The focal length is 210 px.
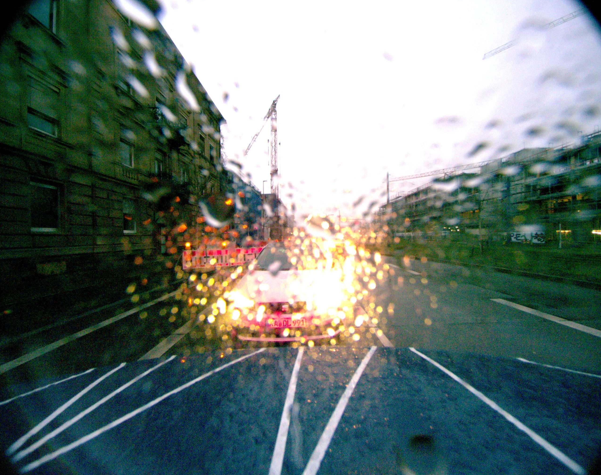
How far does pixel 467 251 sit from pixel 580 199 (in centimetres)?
4165

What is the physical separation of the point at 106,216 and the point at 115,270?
258 cm

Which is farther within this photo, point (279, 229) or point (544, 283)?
point (279, 229)

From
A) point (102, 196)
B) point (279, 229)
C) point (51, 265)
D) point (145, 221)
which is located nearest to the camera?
point (51, 265)

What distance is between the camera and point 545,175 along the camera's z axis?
133ft

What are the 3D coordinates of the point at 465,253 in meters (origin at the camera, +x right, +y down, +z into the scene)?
(14.24, 1.36, 18.24)

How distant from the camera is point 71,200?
347 inches

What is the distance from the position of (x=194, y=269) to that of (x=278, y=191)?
30.0m

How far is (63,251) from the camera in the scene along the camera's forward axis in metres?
8.54

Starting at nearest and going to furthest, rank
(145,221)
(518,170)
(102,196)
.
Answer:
(102,196)
(145,221)
(518,170)

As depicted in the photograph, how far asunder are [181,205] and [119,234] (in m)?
5.23

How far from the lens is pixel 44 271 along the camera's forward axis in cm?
785

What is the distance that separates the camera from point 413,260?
40.8ft

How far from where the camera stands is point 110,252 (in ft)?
34.0

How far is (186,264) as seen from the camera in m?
10.9

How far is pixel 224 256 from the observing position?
1096 centimetres

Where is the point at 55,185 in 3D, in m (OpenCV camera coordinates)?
(-9.41, -1.99, 8.36)

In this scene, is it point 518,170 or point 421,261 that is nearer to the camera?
point 421,261

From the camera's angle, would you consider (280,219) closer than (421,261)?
No

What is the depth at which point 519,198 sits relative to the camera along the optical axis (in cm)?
4562

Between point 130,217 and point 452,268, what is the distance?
17.1 metres

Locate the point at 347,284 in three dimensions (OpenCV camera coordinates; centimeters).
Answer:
(159, 156, 709)

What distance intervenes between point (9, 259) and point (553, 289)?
53.7 ft
